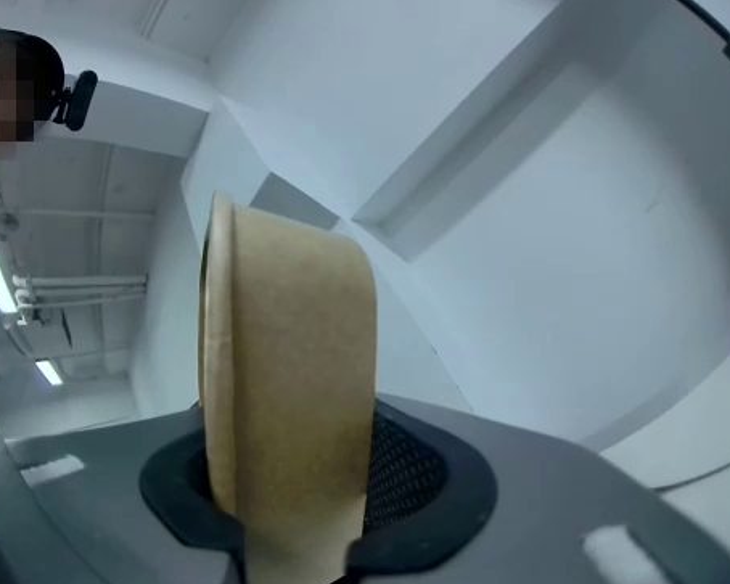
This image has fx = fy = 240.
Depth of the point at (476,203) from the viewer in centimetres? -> 53.8
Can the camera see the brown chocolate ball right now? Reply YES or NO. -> NO.
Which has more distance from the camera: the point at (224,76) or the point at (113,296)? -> point at (113,296)
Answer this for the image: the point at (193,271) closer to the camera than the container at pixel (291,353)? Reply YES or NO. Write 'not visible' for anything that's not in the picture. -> NO.
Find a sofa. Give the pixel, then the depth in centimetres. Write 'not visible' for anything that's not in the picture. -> not visible
